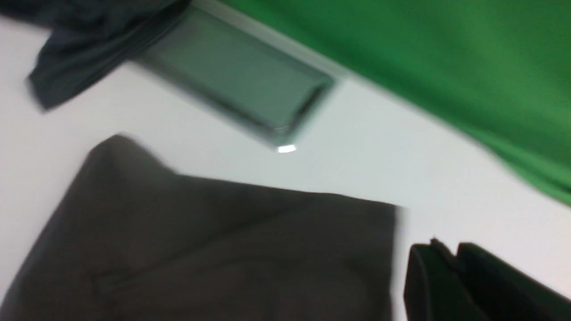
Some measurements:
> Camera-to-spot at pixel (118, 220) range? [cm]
40.6
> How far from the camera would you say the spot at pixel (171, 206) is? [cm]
41.4
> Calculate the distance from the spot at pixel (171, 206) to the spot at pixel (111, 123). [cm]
12.5
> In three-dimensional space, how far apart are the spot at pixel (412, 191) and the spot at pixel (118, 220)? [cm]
30.5
